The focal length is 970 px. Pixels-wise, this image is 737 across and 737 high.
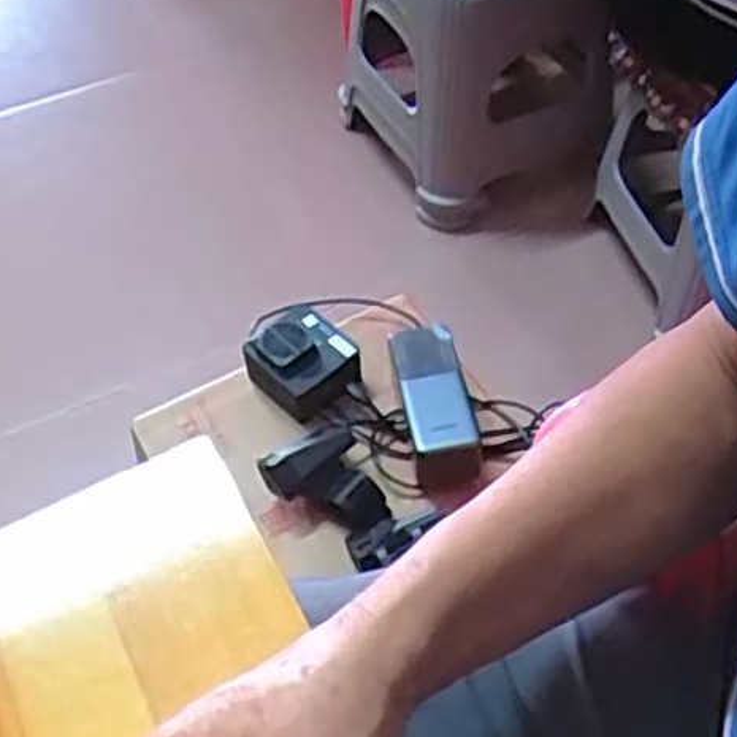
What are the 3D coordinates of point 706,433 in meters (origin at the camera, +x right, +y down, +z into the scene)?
(0.146, 0.028, 0.416)

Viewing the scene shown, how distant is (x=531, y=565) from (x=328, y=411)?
0.457 metres

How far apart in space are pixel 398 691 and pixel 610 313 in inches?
47.30

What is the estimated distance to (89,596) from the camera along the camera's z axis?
17.87 inches

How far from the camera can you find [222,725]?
335mm

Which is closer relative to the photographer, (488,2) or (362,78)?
(488,2)

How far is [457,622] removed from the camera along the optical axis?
369 mm

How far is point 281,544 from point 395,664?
1.403 ft

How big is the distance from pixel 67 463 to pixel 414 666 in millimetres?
983

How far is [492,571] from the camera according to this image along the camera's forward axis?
377 mm

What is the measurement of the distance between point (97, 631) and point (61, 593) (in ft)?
0.078

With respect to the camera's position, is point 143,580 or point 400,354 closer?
point 143,580

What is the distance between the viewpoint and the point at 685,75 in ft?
3.303

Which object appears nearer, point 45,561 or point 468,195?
point 45,561

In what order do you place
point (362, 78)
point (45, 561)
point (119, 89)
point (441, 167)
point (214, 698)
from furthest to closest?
point (119, 89) → point (362, 78) → point (441, 167) → point (45, 561) → point (214, 698)

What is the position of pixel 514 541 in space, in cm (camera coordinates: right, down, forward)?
(5.7, 6.8, 38.3)

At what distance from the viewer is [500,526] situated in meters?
0.385

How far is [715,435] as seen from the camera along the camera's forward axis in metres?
0.416

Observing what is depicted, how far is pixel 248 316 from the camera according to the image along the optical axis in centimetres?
212.2

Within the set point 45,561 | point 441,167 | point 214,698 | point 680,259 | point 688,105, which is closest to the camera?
point 214,698

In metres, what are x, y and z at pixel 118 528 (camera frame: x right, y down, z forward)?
(-0.118, 0.075, 0.466)

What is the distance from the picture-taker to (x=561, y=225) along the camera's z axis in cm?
136.8

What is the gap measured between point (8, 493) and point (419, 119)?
0.693 meters
